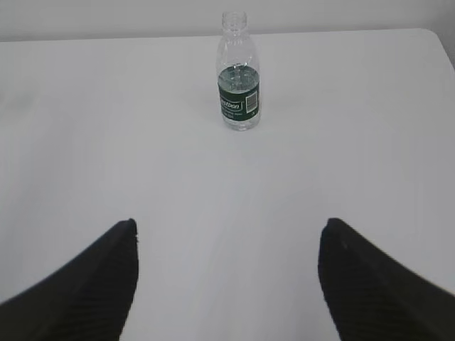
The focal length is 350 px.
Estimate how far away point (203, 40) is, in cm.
68.5
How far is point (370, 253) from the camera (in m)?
0.092
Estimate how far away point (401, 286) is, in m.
0.076
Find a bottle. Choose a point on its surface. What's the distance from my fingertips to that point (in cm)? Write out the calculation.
Where the fingertips would meet: at (225, 230), depth ~ 12.1 cm
Bottle: at (237, 62), depth ~ 43.9 cm
Ahead = object depth - fingertip depth = 43.9 - 12.1 = 31.8 cm
Right of the fingertips ~ 1.2 cm
Down from the fingertips ~ -14.6 cm
Straight-line distance = sqrt(ahead**2 + right**2 + down**2) = sqrt(31.8**2 + 1.2**2 + (-14.6)**2) = 35.0 cm
